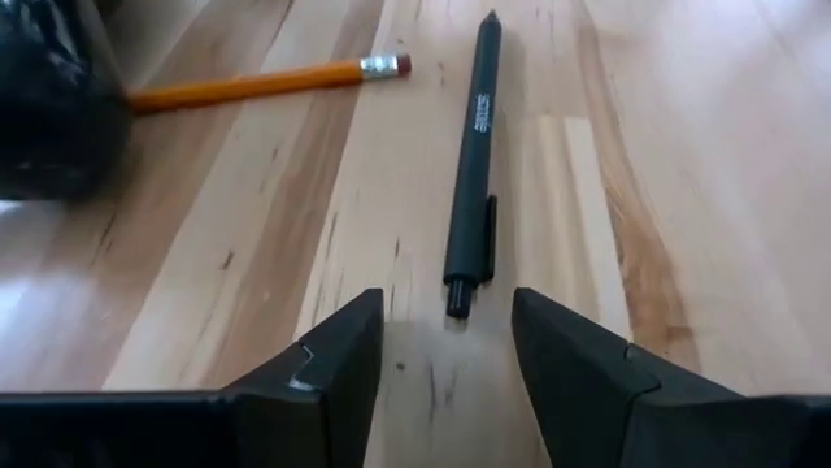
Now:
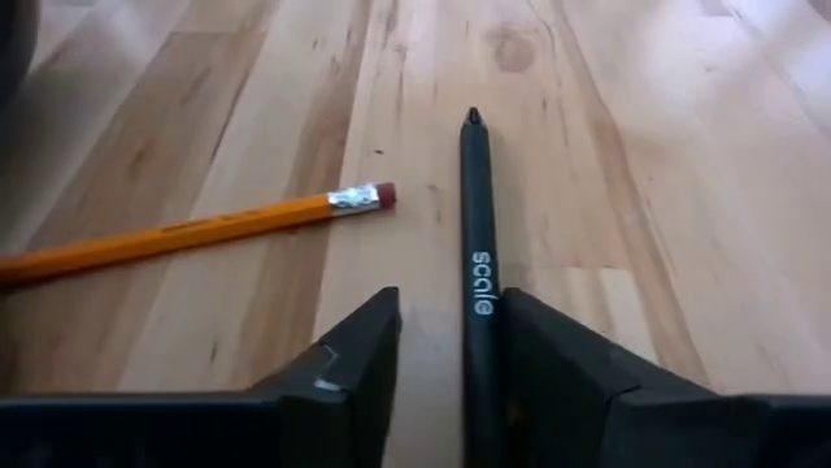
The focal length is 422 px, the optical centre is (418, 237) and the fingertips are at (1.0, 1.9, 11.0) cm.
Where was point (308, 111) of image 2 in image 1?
[348, 10]
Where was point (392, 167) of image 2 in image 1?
[409, 51]
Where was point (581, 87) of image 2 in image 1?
[571, 1]
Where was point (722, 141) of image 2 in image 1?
[679, 39]
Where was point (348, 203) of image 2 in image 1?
[375, 68]
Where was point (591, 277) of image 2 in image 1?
[557, 123]
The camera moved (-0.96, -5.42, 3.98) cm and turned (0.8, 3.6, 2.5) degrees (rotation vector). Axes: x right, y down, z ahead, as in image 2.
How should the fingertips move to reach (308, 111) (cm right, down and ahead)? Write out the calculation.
In image 1: (348, 10)
Lens distortion: small
With the camera's turn undone = (348, 10) rotated by (-0.8, -3.6, -2.5) degrees = (311, 18)
Parallax in y = 18 - 111 = -93 px
Pixels from centre = 18 - 237 = -219 px
Depth = (focal length * move down - pixels from centre * move ahead) / parallax = (422 * (-5.42) - (-219) * 3.98) / (-93) = (-2287.24 - (-871.62)) / (-93) = -1415.62 / (-93) = 15.2 cm
Right of the camera = (x - centre x) * depth / focal length = (308 - 418) * 15.2 / 422 = -4.0 cm
Down from the camera = (y - centre y) * depth / focal length = (111 - 237) * 15.2 / 422 = -4.5 cm
From the fingertips = (right, down, depth) - fingertips = (-4.0, -4.5, 15.2) - (1.0, 1.9, 11.0) = (-5.0, -6.4, 4.2) cm
Between the fingers? no
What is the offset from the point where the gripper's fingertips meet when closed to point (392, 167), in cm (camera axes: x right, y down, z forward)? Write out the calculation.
In image 1: (409, 51)
Lens distortion: small
With the camera's turn undone = (409, 51) rotated by (-0.8, -3.6, -2.5) degrees = (375, 58)
Parallax in y = 58 - 167 = -109 px
Pixels from centre = 58 - 237 = -179 px
Depth = (focal length * move down - pixels from centre * move ahead) / parallax = (422 * (-5.42) - (-179) * 3.98) / (-109) = (-2287.24 - (-712.42)) / (-109) = -1574.82 / (-109) = 14.4 cm
Right of the camera = (x - centre x) * depth / focal length = (392 - 418) * 14.4 / 422 = -0.9 cm
Down from the camera = (y - centre y) * depth / focal length = (167 - 237) * 14.4 / 422 = -2.4 cm
From the fingertips = (right, down, depth) - fingertips = (-0.9, -2.4, 14.4) - (1.0, 1.9, 11.0) = (-1.9, -4.3, 3.4) cm
Between the fingers? no
